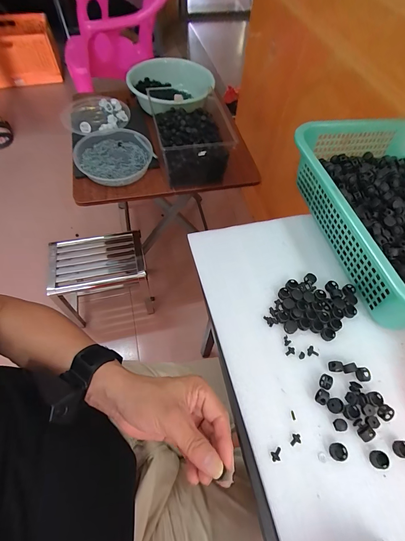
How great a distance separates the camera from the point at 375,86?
1299mm

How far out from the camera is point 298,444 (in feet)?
1.03

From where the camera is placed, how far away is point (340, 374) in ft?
1.18

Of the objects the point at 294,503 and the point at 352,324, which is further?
the point at 352,324

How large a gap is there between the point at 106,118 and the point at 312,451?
112.0 centimetres

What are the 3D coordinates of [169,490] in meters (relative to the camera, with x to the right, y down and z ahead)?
(-0.048, 0.317, 0.401)

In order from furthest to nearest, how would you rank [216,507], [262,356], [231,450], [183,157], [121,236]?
1. [121,236]
2. [183,157]
3. [216,507]
4. [262,356]
5. [231,450]

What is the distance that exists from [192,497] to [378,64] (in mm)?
1722

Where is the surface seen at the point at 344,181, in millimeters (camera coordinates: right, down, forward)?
(242, -150, 471)

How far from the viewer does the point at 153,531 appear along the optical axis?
365 mm

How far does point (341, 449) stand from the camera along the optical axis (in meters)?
0.31

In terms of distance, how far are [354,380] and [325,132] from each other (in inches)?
16.89

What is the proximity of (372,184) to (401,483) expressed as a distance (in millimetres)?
421

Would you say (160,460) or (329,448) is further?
(160,460)

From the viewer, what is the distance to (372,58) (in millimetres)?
1233

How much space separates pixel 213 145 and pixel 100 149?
399 millimetres

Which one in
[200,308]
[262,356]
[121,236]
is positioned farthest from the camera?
[200,308]

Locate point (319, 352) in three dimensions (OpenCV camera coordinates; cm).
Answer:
(15.7, 11.0, 37.3)

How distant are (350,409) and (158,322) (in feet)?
3.07

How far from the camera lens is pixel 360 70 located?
125.2cm

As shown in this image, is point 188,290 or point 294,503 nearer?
point 294,503

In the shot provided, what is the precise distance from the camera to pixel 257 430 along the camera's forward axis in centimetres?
32.1

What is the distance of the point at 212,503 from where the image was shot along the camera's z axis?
0.41 m
